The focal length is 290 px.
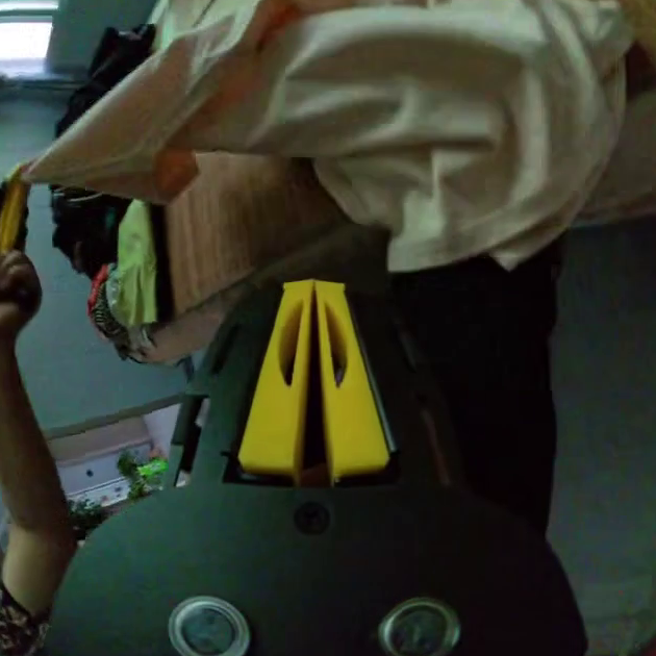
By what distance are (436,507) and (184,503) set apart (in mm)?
50

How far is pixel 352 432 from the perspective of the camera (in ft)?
0.22

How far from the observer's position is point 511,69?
10.5 cm

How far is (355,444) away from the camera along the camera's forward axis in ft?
0.22

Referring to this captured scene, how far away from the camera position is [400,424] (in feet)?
0.23

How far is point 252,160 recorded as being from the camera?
0.35 m

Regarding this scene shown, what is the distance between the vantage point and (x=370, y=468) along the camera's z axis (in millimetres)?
63

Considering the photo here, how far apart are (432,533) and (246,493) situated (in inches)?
1.45

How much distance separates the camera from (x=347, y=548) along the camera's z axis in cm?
4.5

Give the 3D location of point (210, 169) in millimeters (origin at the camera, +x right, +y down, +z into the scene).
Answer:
(-207, -274, 432)

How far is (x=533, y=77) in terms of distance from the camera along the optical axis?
0.10 meters

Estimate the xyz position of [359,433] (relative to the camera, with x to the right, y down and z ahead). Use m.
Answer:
(0.008, 0.026, 0.069)

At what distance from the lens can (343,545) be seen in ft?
0.15

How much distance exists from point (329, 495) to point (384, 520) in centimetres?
1.2

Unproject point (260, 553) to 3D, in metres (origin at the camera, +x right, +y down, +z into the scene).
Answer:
(-0.012, 0.041, 0.043)
